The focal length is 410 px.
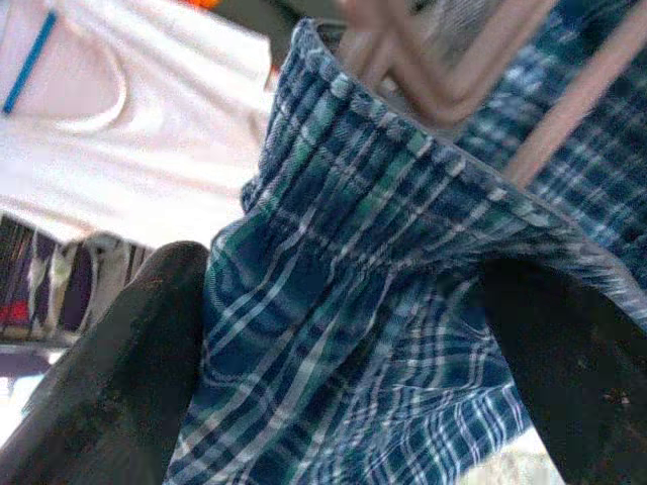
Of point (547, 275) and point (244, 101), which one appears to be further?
point (244, 101)

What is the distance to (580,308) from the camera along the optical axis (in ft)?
0.22

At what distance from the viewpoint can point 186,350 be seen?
7.6cm

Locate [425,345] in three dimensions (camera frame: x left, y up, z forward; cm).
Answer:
(-2.3, -2.5, 9.7)

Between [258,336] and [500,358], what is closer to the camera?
[258,336]

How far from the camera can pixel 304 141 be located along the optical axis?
71 millimetres

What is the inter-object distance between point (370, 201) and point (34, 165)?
28.58 inches

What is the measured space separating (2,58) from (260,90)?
1.131ft

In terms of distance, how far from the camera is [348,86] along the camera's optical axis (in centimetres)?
6.5

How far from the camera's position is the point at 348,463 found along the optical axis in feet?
0.33

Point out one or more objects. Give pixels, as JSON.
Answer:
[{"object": "hanger bars", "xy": [446, 71]}]

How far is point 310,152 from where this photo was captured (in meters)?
0.07

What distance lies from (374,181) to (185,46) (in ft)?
2.03

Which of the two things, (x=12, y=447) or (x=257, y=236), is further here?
(x=257, y=236)

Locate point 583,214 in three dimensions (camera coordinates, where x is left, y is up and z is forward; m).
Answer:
(-0.078, 0.008, 0.123)

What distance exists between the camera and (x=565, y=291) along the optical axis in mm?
73

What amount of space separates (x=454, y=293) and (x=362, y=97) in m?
0.05

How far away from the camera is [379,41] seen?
0.243 ft
